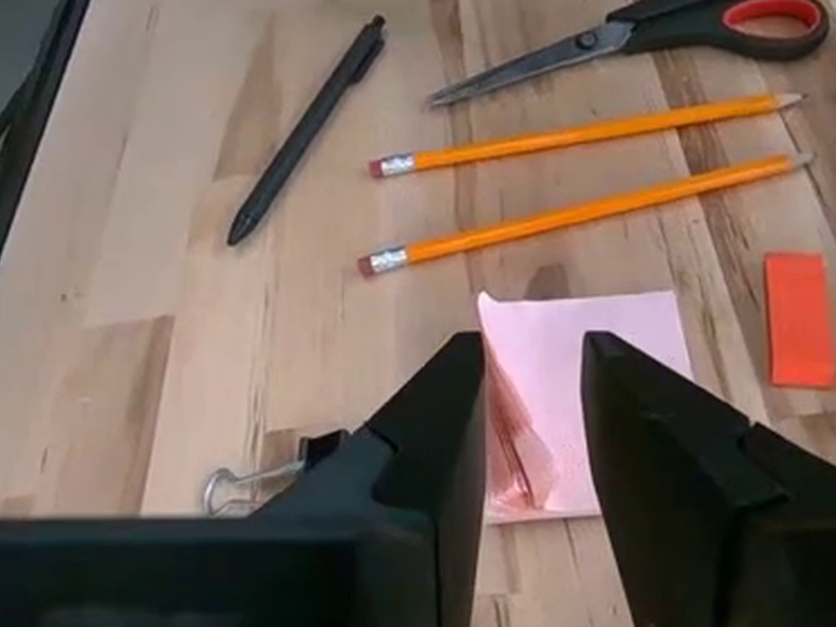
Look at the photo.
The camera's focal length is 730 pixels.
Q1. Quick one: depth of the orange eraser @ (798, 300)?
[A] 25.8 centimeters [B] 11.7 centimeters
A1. A

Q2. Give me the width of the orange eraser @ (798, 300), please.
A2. 2.0 centimeters.

